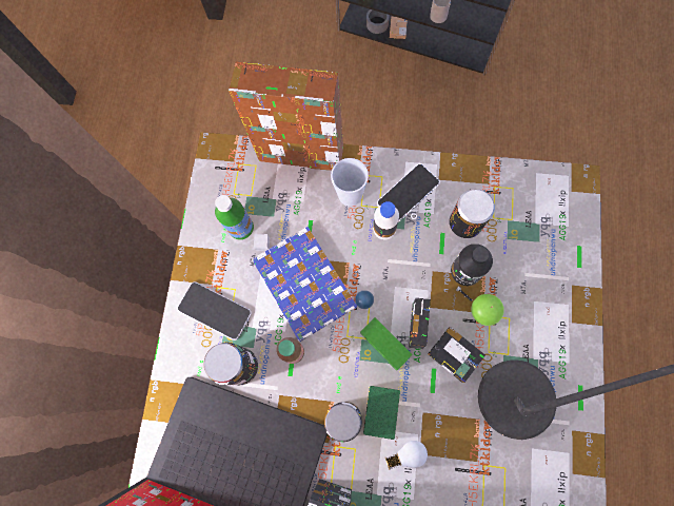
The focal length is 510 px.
**Question:** please estimate depth for the bottle located at column 471, row 265
A) 62.9 in
B) 39.0 in
**Answer:** B

**Question:** Determine whether the cup located at column 350, row 180 is located at a distance greater than 89 in from the camera.
A) Yes
B) No
**Answer:** B

**Question:** Say the depth of the block located at column 385, row 344.
A) 40.7 in
B) 80.5 in
**Answer:** A

**Question:** what depth is pixel column 241, row 209 at
A) 70.5 in
B) 23.8 in
C) 41.0 in
D) 13.9 in
**Answer:** C

**Question:** How far does the bottle located at column 471, row 265 sit from the block located at column 385, row 344?
A) 13.3 in
B) 9.1 in
C) 19.6 in
**Answer:** B

**Question:** Depth to pixel column 265, row 458, please.
A) 26.7 in
B) 17.9 in
C) 12.0 in
D) 39.8 in
**Answer:** D

